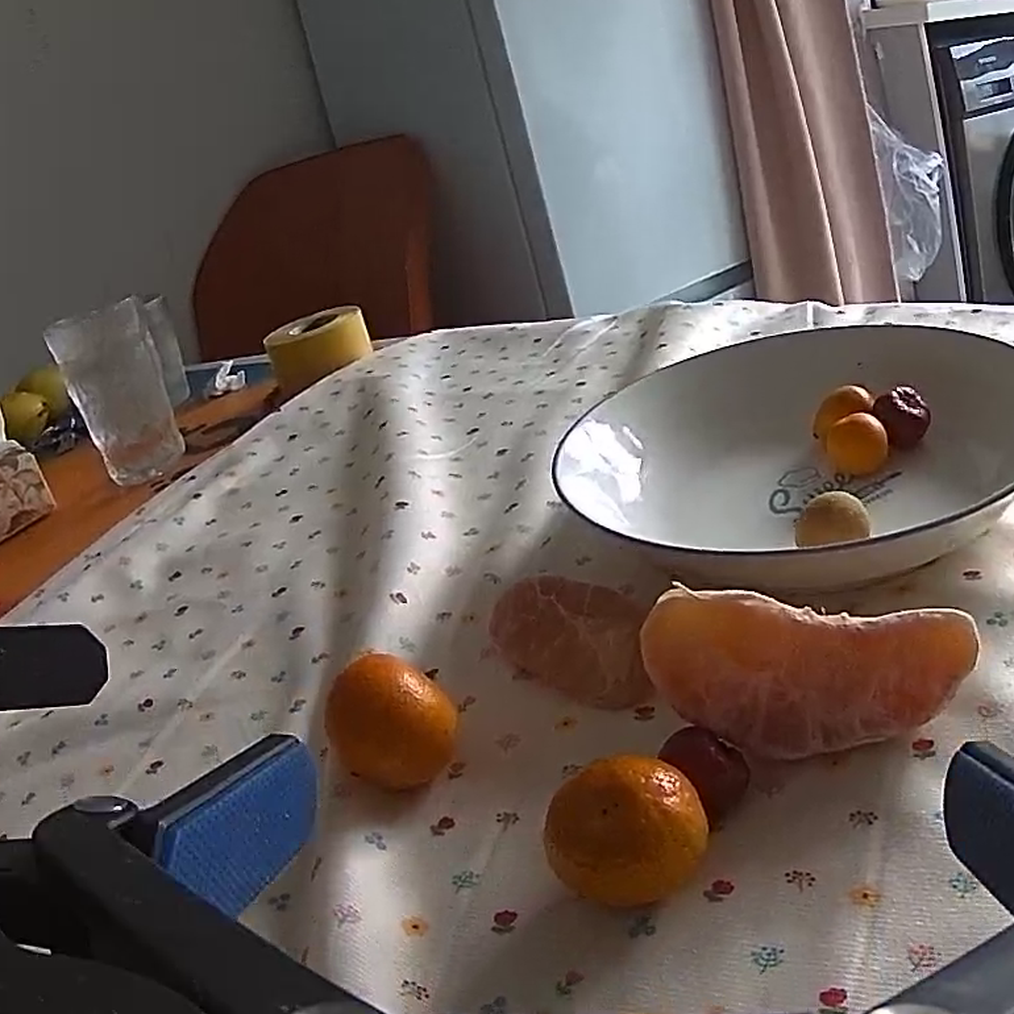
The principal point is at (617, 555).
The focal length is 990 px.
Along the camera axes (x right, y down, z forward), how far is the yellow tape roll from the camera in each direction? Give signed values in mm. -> (-229, -122, 698)
